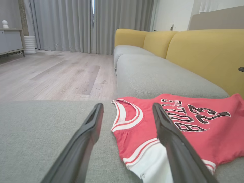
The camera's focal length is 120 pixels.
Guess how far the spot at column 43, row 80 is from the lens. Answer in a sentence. It's about 143 cm away.
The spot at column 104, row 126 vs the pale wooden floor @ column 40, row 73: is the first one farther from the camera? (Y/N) N.
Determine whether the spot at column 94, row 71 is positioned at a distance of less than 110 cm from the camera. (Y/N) N.
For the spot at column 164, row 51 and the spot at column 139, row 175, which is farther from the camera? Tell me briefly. the spot at column 164, row 51
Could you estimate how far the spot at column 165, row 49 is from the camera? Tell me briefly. Depth: 158 cm.
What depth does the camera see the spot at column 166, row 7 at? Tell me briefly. 235 cm.
